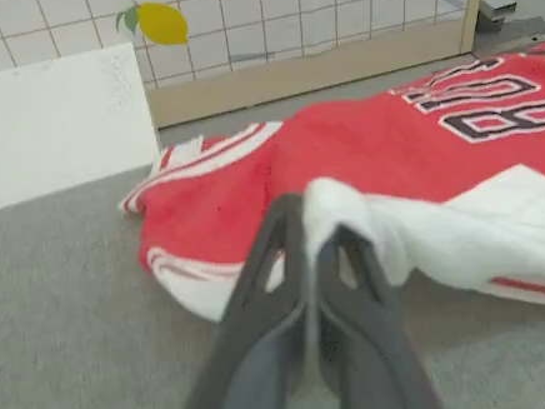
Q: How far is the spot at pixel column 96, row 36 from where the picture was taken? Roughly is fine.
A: 71 centimeters
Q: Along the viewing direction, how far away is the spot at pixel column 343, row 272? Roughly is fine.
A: 9 centimeters
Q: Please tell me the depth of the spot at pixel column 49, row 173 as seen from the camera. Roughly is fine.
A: 59 centimeters
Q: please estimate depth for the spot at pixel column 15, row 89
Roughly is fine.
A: 69 centimeters
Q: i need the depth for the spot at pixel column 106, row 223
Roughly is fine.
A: 24 centimeters
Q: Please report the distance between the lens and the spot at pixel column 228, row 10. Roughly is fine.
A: 74 centimeters
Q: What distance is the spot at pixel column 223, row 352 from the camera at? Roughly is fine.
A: 7 centimeters
